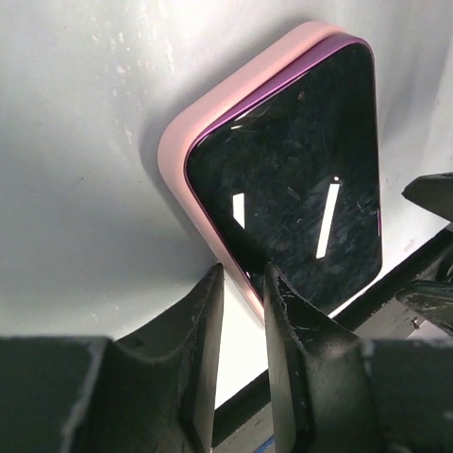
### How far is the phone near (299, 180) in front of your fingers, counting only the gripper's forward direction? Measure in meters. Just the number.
0.015

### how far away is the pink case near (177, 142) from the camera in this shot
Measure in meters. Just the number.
0.100

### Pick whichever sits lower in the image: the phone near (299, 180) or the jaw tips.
The jaw tips

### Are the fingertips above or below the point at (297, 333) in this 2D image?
Above

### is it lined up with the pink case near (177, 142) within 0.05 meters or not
No

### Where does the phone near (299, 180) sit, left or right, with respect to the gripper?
right

